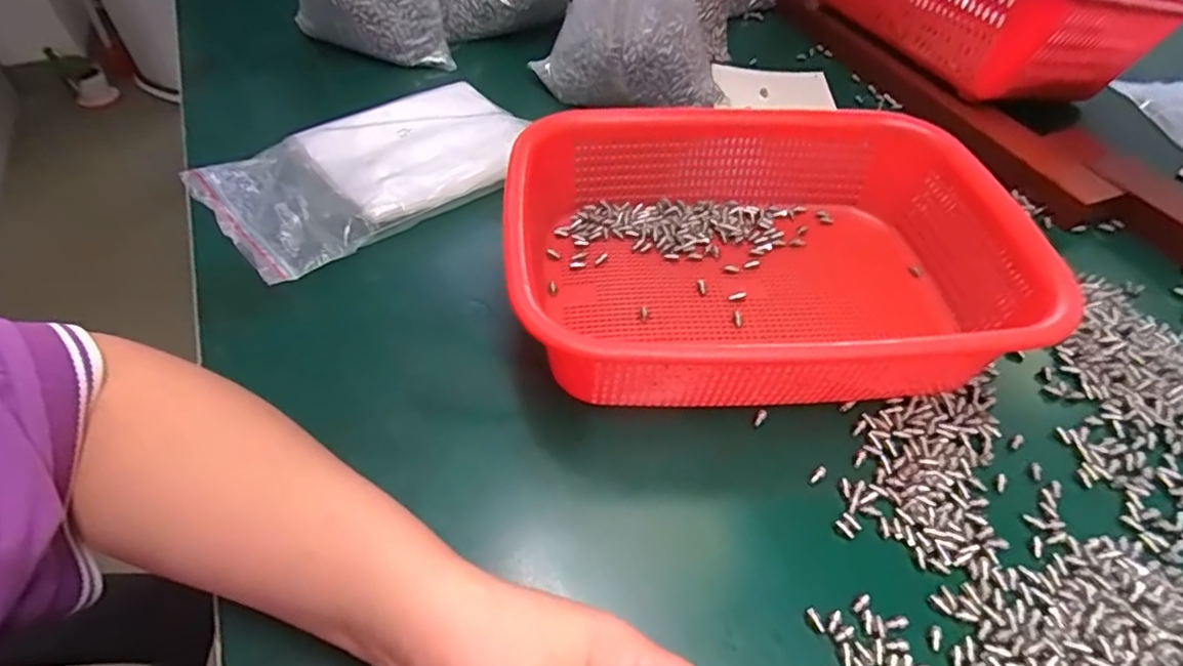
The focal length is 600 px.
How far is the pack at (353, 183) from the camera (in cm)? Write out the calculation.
Endpoints: (219, 228), (528, 124)
Real span ≈ 24.4 cm
Span in pixels = √((528 − 219)² + (228 − 124)²) = 326 px
Depth = focal length × real span ÷ span in pixels = 600 × 24.4 ÷ 326 = 44.9 cm
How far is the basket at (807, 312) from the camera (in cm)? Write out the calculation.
Endpoints: (504, 287), (1080, 287)
Real span ≈ 34.0 cm
Span in pixels = 1080 − 504 = 576 px
Depth = focal length × real span ÷ span in pixels = 600 × 34.0 ÷ 576 = 35.4 cm
